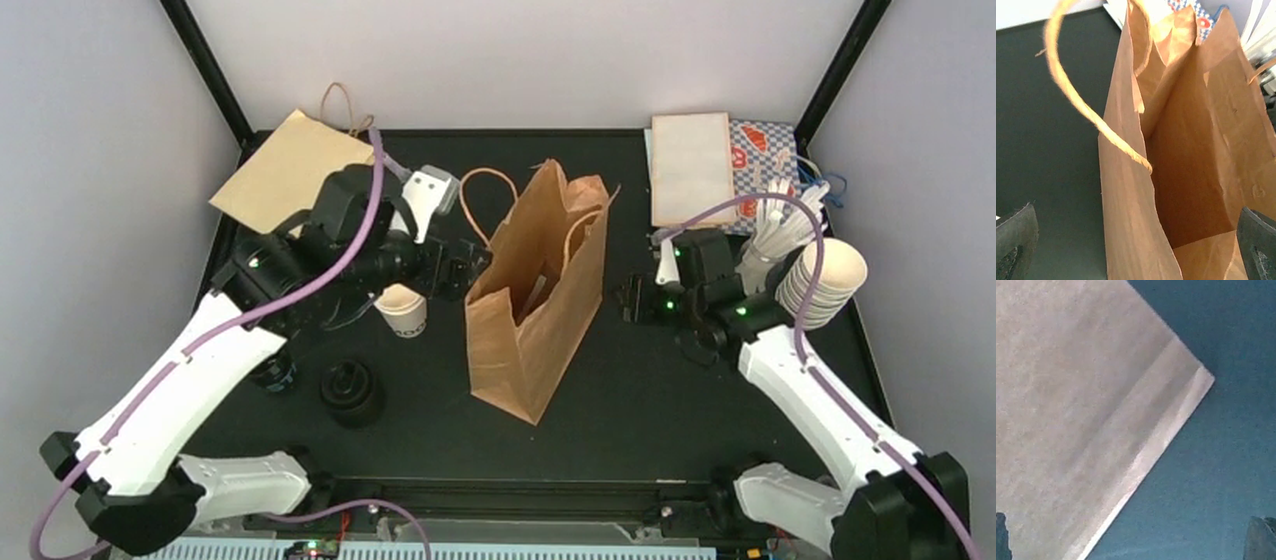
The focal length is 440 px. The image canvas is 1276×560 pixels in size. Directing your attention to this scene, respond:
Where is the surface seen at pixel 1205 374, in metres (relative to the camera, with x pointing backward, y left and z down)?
(-0.245, -0.038, -0.025)

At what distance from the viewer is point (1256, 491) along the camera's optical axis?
22.9 centimetres

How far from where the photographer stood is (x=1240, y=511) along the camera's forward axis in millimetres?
230

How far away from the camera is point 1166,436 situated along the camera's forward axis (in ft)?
0.81

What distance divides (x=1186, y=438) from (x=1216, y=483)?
2.9cm

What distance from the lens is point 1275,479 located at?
0.742 ft

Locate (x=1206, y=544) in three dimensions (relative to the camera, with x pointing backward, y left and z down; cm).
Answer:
(-23.3, -3.6, 6.4)

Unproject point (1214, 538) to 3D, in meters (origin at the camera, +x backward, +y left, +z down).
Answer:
(-0.232, -0.040, 0.060)

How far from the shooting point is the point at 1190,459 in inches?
9.53

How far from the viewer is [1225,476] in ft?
0.77

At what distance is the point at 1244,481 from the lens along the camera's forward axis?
0.758ft

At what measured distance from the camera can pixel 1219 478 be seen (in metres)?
0.24

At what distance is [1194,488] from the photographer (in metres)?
0.24
